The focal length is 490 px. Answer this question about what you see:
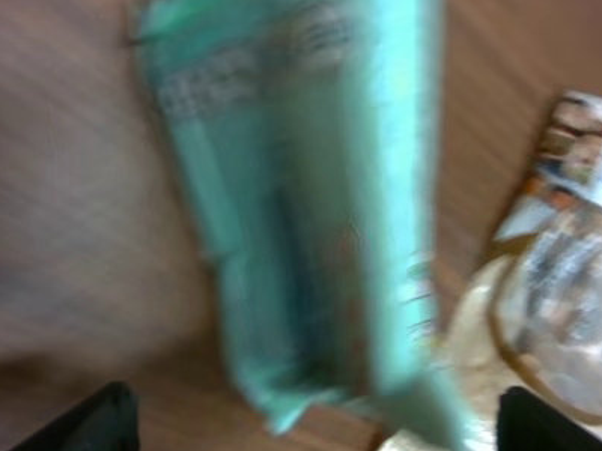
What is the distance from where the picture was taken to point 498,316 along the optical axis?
0.21 metres

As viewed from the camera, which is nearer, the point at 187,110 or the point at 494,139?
the point at 187,110

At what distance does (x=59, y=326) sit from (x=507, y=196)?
0.19 metres

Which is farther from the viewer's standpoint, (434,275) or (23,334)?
(434,275)

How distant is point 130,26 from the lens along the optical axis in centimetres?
12.8

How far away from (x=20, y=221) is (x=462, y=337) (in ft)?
0.56

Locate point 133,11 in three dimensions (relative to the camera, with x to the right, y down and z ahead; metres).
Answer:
(-0.043, -0.055, 0.128)

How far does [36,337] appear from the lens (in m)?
0.12

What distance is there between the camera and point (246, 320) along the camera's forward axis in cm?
14.4

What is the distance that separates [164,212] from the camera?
5.31 inches

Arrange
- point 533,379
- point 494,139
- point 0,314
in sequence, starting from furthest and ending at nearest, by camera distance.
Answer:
1. point 494,139
2. point 533,379
3. point 0,314

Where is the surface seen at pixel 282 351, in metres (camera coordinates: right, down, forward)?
(-0.005, 0.036, 0.141)

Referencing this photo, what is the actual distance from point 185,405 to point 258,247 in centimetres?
5.0

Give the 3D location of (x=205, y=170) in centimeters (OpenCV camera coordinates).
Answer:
(-2.6, -1.5, 13.5)

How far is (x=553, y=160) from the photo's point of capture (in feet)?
0.74

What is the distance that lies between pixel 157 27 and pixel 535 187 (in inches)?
7.03

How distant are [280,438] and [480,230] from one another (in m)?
0.12

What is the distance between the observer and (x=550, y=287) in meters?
0.21

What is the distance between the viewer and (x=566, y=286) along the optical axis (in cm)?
20.9

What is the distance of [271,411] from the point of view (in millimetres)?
153

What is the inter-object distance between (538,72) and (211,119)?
0.19m

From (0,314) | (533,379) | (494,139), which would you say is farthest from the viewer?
(494,139)

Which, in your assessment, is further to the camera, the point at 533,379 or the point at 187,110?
the point at 533,379
